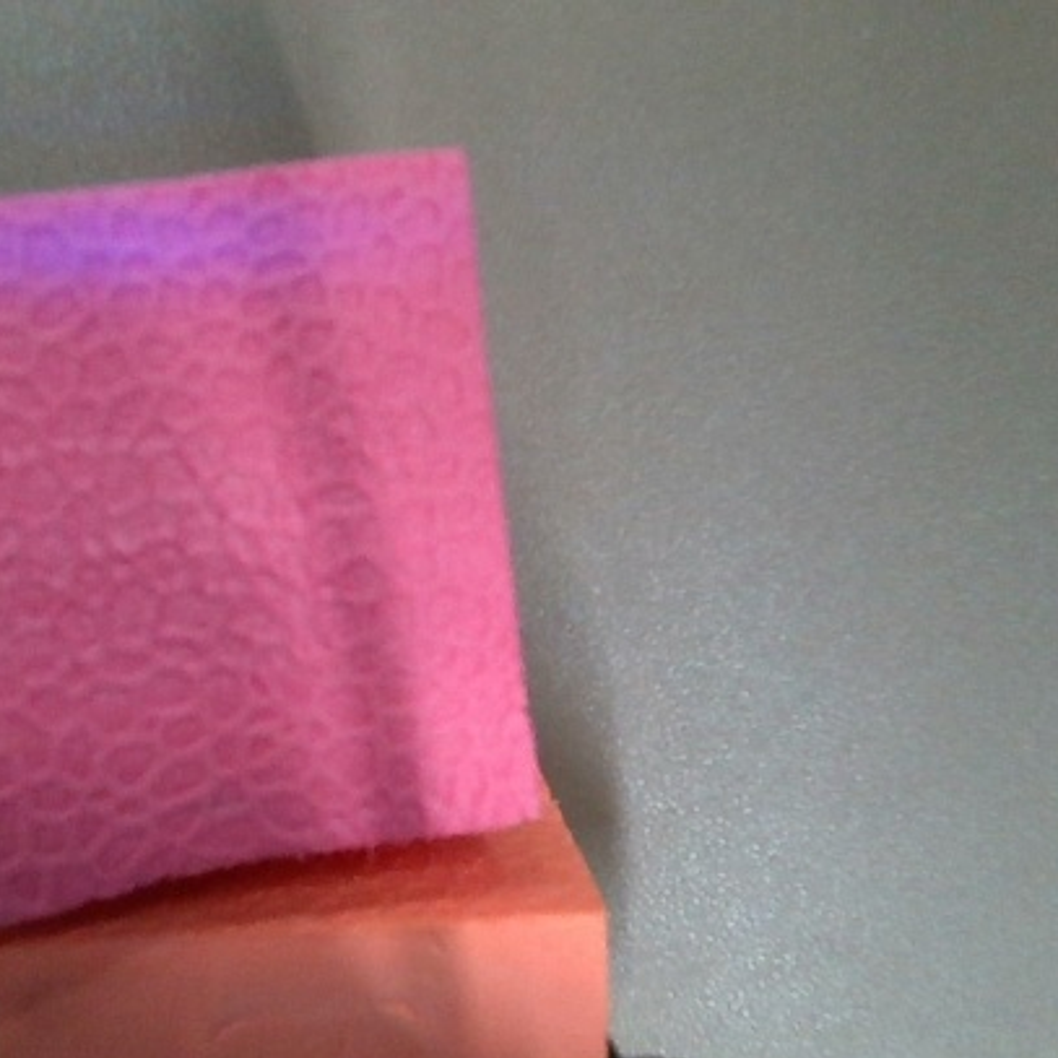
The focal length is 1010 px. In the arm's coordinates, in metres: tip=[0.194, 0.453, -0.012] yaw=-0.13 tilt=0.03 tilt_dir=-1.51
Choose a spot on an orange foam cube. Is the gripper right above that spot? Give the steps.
Orange foam cube: at (295, 1043)
Where the gripper would land: (335, 994)
Gap right in the picture ≈ 0.000 m
Gap up in the picture ≈ 0.029 m (measured in the arm's xy plane; from this camera angle, the point appears below the landing spot)
Picture right, in the arm's axes = (cos(yaw), sin(yaw)) = (cos(-0.13), sin(-0.13)) = (0.992, -0.130)
Picture up, in the arm's axes = (-sin(yaw), cos(yaw)) = (0.130, 0.992)
Move = gap right * picture right + gap up * picture up = 0.000 * (0.992, -0.130) + 0.029 * (0.130, 0.992) = (0.004, 0.029) m
Target = tip + move = (0.194, 0.453) + (0.004, 0.029) = (0.198, 0.482) m
Length of the move = sqrt(0.004^2 + 0.029^2) = 0.029 m
Lined up (within 0.02 m)? 0.029 >= 0.02, so no
